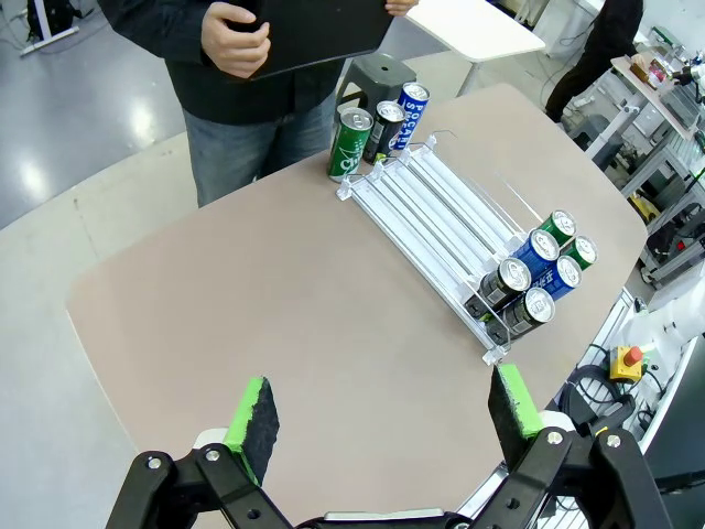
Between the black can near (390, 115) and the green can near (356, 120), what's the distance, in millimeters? 84 mm
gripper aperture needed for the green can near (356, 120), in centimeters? 4.8 cm
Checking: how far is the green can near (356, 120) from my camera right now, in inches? 23.1 in
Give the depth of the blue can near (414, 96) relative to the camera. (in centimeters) 64.6 cm
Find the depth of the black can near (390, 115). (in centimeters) 63.9 cm
